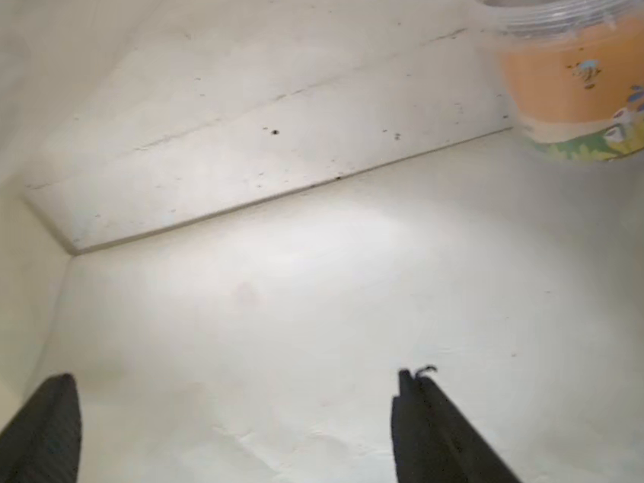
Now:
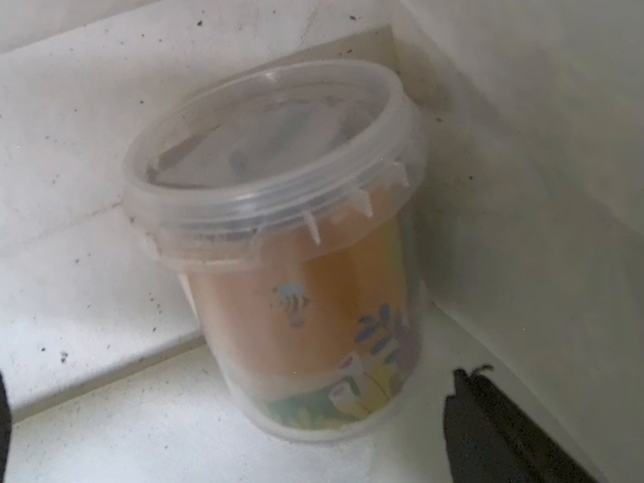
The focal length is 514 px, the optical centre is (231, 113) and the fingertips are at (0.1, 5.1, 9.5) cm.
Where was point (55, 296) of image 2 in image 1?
[393, 97]
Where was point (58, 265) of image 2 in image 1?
[397, 78]
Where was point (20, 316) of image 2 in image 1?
[372, 108]
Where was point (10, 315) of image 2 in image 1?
[366, 107]
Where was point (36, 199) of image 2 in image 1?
[387, 34]
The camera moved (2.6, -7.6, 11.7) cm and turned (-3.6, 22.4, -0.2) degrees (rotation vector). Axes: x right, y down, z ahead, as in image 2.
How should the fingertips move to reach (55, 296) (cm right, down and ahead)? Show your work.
In image 1: (393, 97)
Lens distortion: small
With the camera's turn undone = (393, 97) rotated by (3.6, -22.4, 0.2) degrees = (187, 66)
Disparity in y = 66 - 296 = -230 px
Pixels from centre = 66 - 113 = -47 px
Depth = (focal length × move down - pixels from centre × move ahead) / disparity = (514 × (-7.6) - (-47) × 11.7) / (-230) = (-3906.4 - (-549.9)) / (-230) = -3356.5 / (-230) = 14.6 cm
Right of the camera ≈ -5.0 cm
Down from the camera ≈ 4.9 cm
From the fingertips = (right, down, depth) - fingertips = (-5.0, 4.9, 14.6) - (0.1, 5.1, 9.5) = (-5.1, -0.2, 5.1) cm
Is that point where the fingertips would close? no
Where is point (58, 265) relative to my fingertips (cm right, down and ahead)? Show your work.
In image 1: (397, 78)
Lens distortion: small
With the camera's turn undone = (397, 78) rotated by (3.6, -22.4, 0.2) degrees = (191, 48)
Disparity in y = 48 - 265 = -217 px
Pixels from centre = 48 - 113 = -65 px
Depth = (focal length × move down - pixels from centre × move ahead) / disparity = (514 × (-7.6) - (-65) × 11.7) / (-217) = (-3906.4 - (-760.5)) / (-217) = -3145.9 / (-217) = 14.5 cm
Right of the camera ≈ -4.9 cm
Down from the camera ≈ 4.0 cm
From the fingertips = (right, down, depth) - fingertips = (-4.9, 4.0, 14.5) - (0.1, 5.1, 9.5) = (-5.0, -1.1, 5.0) cm
Is that point where the fingertips would close? no
